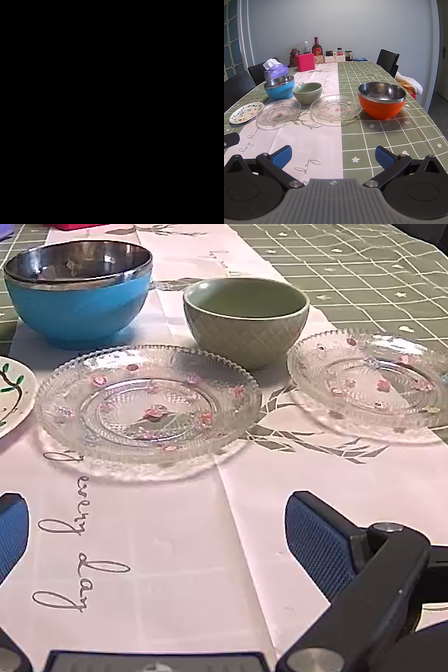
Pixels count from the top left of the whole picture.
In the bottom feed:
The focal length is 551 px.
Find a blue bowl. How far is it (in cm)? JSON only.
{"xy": [78, 303], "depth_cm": 42.4}
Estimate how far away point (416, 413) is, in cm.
36.2
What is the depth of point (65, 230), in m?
0.89
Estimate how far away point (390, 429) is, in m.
0.35
